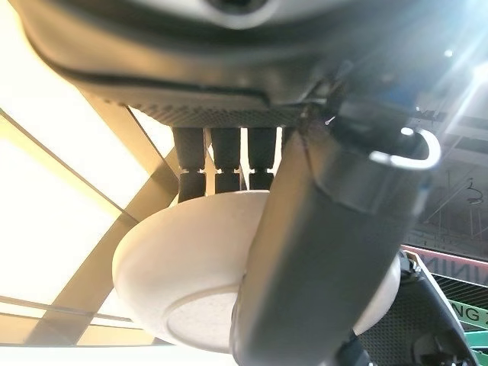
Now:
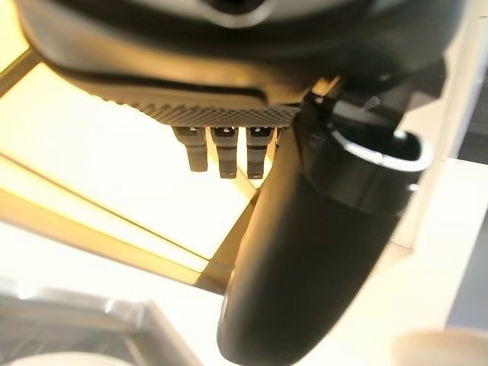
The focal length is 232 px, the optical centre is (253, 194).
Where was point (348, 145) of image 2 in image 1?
moved
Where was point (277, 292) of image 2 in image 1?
on the gripper
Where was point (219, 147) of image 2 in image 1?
moved
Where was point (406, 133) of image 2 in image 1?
on the gripper
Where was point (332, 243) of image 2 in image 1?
on the gripper
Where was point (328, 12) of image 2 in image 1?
on the gripper
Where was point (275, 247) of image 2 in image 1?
on the gripper
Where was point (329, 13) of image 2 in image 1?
on the gripper
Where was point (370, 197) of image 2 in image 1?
on the gripper
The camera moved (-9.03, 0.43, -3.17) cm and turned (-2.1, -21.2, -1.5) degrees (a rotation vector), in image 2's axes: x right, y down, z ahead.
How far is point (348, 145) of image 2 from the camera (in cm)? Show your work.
Same point in image 1: it moved, so can't triangulate
Depth ≈ 5.3 cm
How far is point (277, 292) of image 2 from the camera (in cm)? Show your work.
Same point in image 1: it moves with the camera, so can't triangulate
Depth ≈ 7.3 cm
